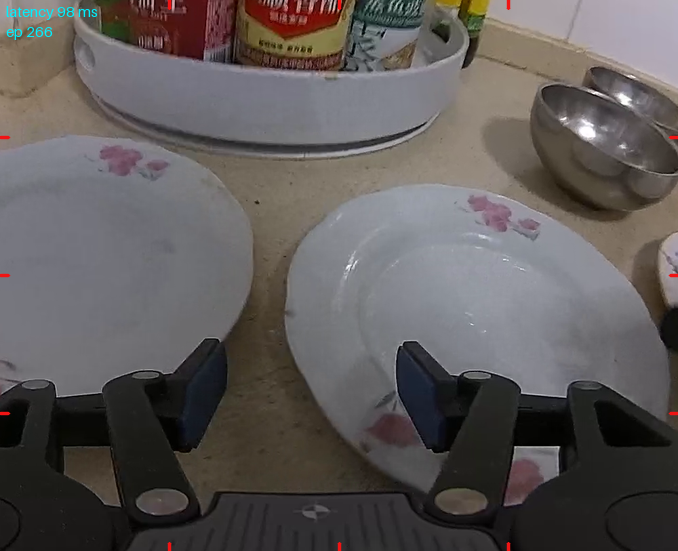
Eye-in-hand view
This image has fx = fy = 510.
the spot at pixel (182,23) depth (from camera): 231 mm
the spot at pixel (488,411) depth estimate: 91 mm
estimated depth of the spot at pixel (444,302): 219 mm
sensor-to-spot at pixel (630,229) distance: 308 mm
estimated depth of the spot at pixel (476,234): 248 mm
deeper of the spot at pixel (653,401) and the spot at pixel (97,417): The spot at pixel (653,401)
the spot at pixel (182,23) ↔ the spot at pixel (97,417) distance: 216 mm
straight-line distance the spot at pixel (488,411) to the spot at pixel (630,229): 283 mm
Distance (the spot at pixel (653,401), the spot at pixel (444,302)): 108 mm
